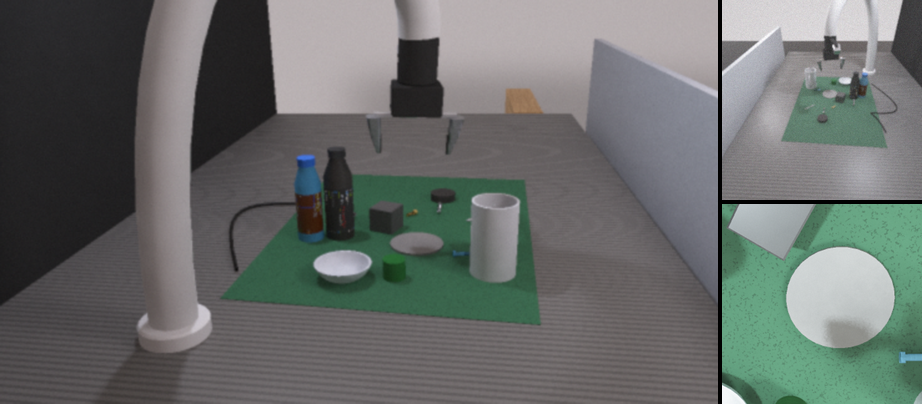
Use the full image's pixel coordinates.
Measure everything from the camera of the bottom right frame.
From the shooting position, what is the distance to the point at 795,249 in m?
0.298

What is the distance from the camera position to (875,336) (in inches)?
12.76

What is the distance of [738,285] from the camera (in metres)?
0.310

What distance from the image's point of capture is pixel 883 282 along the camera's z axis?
302 mm

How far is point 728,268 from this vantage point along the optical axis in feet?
1.001
